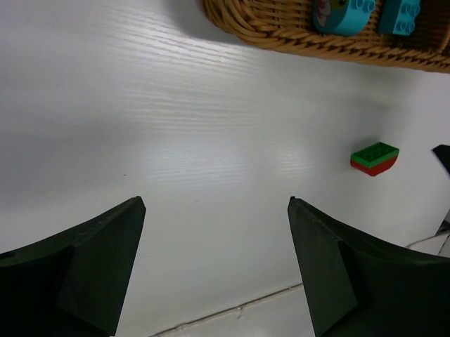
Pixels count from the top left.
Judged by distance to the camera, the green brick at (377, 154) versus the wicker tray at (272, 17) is farther.
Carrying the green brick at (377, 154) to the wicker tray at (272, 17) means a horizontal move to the left in the frame.
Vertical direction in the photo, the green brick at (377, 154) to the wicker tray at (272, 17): up.
